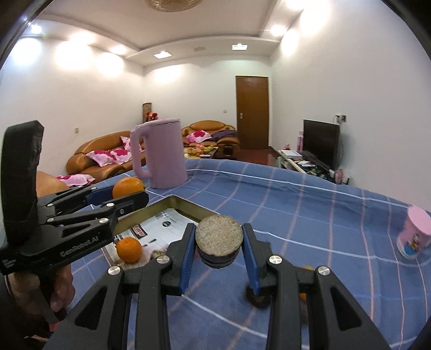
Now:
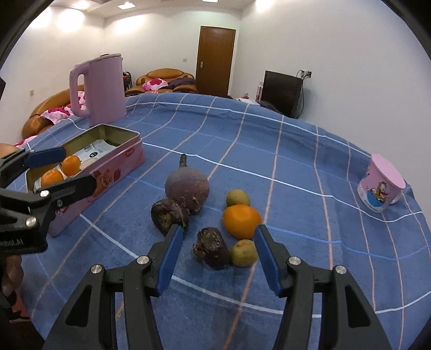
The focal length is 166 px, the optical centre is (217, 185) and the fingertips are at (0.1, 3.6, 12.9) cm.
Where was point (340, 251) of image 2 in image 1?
[379, 302]
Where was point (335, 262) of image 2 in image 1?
[375, 312]
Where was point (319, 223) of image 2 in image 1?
[365, 282]
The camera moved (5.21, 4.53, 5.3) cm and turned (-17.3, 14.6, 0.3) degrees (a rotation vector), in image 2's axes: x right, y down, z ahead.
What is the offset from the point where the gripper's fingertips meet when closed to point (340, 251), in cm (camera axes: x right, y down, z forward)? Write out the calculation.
Match in image 1: (379, 302)
Lens distortion: too large to triangulate
Depth ~ 14.5 cm
Right of the camera ~ 14.6 cm
Down from the camera ~ 7.9 cm
Offset = (right, down, depth) - fingertips = (14.6, 7.9, 14.5) - (0.1, 3.6, 12.9) = (14.5, 4.3, 1.6) cm
Would the fingertips close on that exact spot? no
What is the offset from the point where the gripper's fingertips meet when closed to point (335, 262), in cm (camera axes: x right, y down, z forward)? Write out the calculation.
Match in image 1: (375, 312)
Lens distortion: too large to triangulate
Depth ~ 13.7 cm
Right of the camera ~ 13.4 cm
Down from the camera ~ 8.7 cm
Offset = (right, down, depth) - fingertips = (13.4, 8.7, 13.7) - (0.1, 3.6, 12.9) = (13.3, 5.1, 0.8) cm
Would the fingertips close on that exact spot? no
